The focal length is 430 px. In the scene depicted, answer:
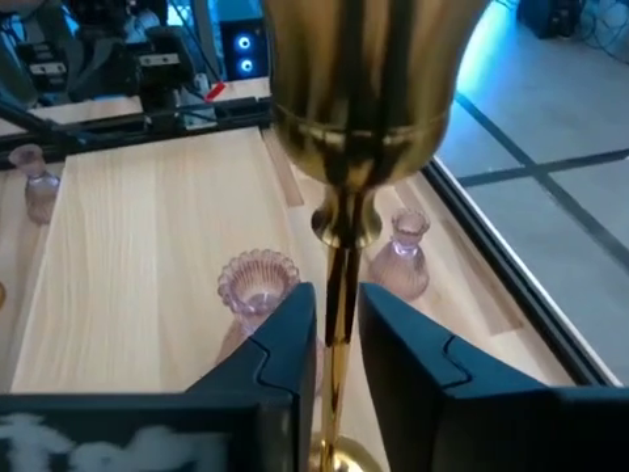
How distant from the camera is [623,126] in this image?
235.2 centimetres

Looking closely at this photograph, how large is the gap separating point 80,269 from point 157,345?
0.099m

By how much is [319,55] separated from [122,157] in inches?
16.08

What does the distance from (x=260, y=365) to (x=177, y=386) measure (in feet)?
0.708

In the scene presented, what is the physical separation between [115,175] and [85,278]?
125 mm

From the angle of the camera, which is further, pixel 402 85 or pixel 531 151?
pixel 531 151

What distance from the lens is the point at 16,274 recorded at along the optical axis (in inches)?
19.74

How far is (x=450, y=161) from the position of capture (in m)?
2.125

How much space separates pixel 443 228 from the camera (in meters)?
0.555

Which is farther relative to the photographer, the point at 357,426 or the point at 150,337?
the point at 357,426

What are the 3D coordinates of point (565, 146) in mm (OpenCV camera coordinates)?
(1303, -467, 2225)

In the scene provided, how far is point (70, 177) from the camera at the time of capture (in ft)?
1.302

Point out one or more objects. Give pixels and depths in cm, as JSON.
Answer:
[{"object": "cup", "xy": [366, 79], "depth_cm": 6.1}]

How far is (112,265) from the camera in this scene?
321mm

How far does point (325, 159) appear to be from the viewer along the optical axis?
0.069 m

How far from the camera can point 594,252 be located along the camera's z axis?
1.707m

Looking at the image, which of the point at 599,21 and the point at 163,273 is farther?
the point at 599,21

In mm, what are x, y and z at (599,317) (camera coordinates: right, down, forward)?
(990, 285, 1491)
